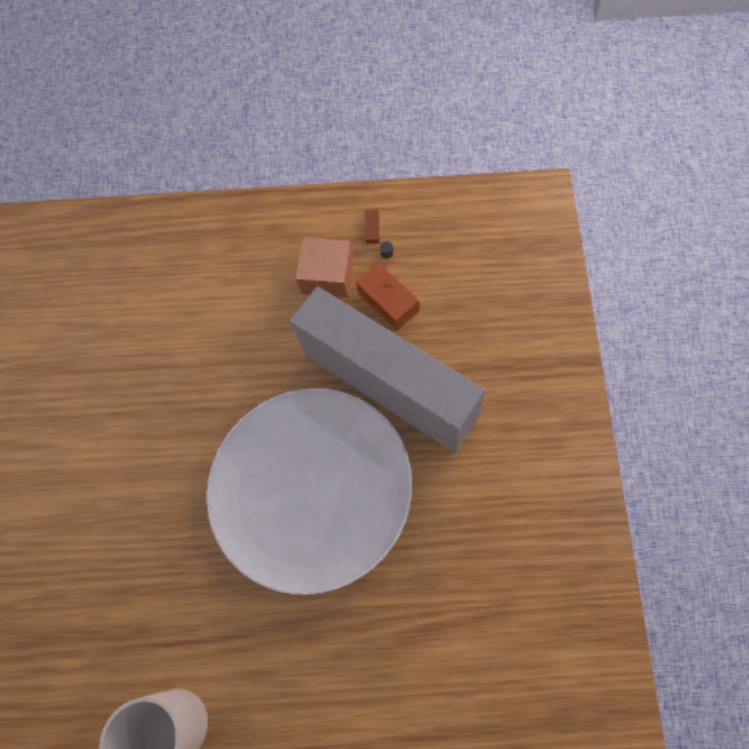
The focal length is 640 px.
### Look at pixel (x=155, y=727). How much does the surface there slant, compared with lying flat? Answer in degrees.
0 degrees

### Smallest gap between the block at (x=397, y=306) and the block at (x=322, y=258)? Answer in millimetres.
12 millimeters

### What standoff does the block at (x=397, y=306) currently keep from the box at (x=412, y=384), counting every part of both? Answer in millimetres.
41 millimeters

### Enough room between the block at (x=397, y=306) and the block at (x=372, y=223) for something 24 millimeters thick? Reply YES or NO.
YES

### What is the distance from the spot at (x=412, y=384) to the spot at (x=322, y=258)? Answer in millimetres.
237 millimeters

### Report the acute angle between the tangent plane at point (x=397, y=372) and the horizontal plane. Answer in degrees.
0 degrees

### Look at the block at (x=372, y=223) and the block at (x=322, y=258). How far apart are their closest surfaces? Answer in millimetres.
26 millimeters

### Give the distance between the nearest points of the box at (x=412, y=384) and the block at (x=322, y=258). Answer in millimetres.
41 millimeters

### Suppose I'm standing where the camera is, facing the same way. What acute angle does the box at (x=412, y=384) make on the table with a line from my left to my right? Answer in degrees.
35 degrees

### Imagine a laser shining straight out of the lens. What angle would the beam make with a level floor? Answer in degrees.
70 degrees

